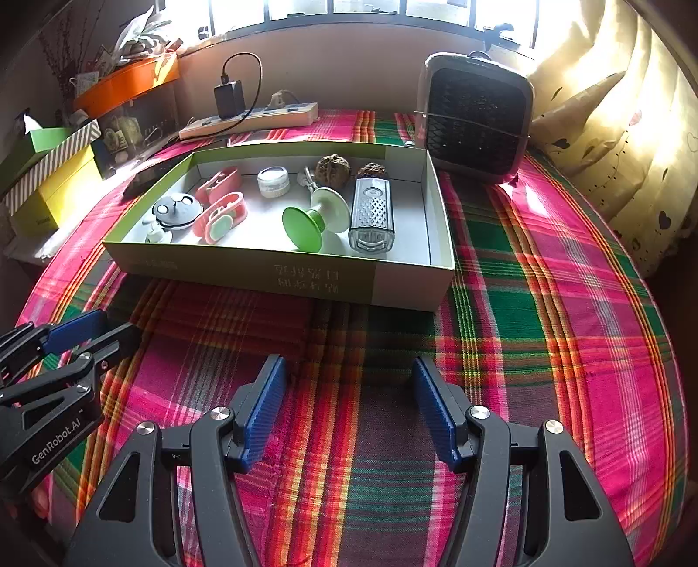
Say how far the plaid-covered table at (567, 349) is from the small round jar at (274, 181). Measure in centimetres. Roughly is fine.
25 cm
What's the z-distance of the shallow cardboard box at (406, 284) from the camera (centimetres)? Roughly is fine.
13 cm
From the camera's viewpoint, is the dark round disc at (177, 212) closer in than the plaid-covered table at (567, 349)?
no
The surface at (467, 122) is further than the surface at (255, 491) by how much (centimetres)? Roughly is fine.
11 cm
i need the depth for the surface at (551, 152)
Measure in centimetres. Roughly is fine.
36 cm
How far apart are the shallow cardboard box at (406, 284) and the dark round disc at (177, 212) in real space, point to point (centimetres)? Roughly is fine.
19 cm
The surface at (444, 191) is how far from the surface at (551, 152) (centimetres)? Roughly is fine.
39 cm
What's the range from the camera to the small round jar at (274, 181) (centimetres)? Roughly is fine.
20 cm
